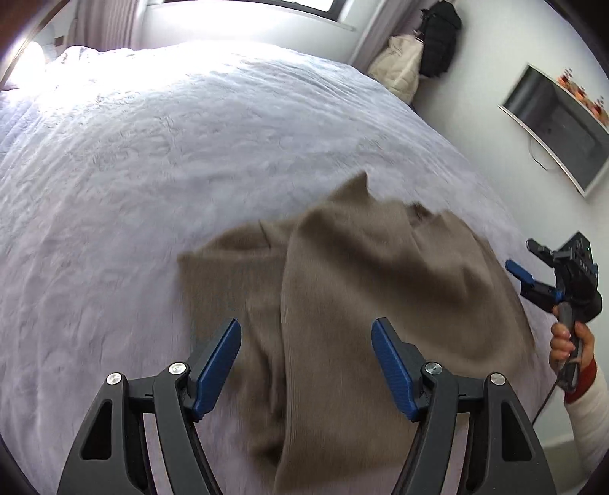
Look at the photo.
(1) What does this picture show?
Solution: A gripper with blue-padded fingers is held over a crumpled brown garment on a bed with a pale cover, while a hand at the right holds another black and blue gripper.
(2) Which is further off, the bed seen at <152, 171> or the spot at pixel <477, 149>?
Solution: the spot at pixel <477, 149>
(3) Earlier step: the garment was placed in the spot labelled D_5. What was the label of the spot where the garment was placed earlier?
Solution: D_5
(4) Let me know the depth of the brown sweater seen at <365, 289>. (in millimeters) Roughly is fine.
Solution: 193 mm
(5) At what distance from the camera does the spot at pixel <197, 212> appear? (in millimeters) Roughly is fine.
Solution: 213 mm
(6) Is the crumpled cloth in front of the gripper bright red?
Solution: No, it's brown.
